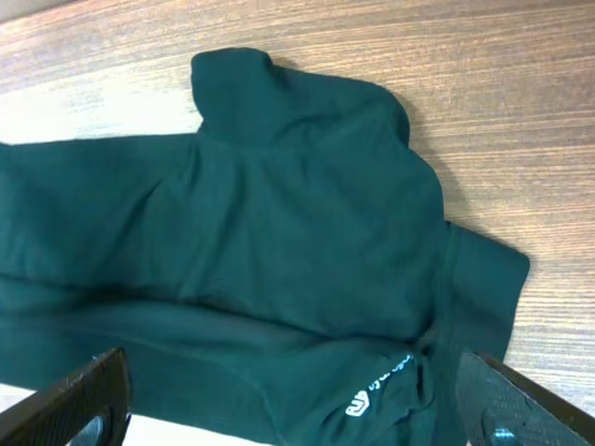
lateral correction for the T-shirt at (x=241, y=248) ... left
